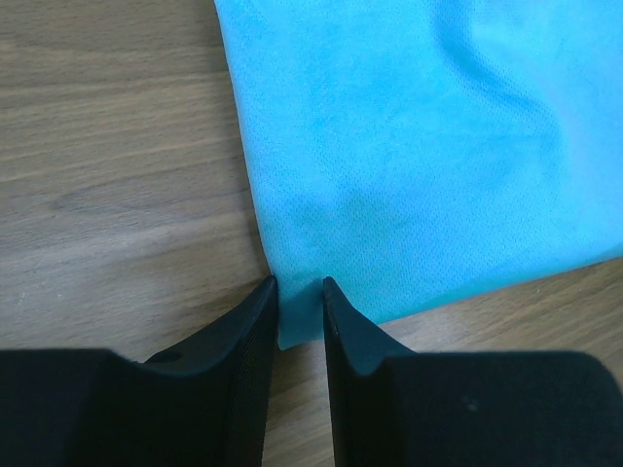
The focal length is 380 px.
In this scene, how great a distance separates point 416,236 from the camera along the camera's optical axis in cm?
15.8

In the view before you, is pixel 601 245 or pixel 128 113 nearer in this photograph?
pixel 128 113

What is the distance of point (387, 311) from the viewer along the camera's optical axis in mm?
156

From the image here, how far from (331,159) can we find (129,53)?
3.43 inches

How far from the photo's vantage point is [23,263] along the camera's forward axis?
0.132 metres

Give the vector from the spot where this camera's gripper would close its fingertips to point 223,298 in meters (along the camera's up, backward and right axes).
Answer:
(-0.005, 0.001, -0.029)

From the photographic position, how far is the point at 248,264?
5.96 inches

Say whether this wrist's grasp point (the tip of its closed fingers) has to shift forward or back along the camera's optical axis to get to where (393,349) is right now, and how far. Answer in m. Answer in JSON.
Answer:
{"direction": "back", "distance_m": 0.070}

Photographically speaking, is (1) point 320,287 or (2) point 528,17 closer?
(1) point 320,287

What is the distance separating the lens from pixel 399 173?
0.522 feet

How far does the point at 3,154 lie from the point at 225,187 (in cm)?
7.7

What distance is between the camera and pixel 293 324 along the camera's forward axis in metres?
0.150

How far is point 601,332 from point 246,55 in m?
0.217

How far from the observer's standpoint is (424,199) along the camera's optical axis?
16.0 centimetres

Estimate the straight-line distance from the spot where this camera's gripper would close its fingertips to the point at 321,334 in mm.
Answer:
22

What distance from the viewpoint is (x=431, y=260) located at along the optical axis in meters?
0.159

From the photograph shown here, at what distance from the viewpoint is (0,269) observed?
0.426ft

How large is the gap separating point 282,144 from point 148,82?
0.186ft

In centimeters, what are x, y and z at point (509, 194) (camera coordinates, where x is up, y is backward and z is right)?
(1.9, -16.7, 8.6)

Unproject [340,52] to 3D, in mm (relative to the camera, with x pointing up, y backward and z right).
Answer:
(77, -157, 11)

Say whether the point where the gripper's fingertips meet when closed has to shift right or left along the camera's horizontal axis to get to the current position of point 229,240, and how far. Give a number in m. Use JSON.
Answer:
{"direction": "left", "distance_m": 0.027}

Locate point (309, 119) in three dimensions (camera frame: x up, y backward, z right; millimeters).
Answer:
(48, -153, -2)

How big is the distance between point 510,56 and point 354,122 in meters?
0.081

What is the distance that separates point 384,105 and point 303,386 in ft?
0.397
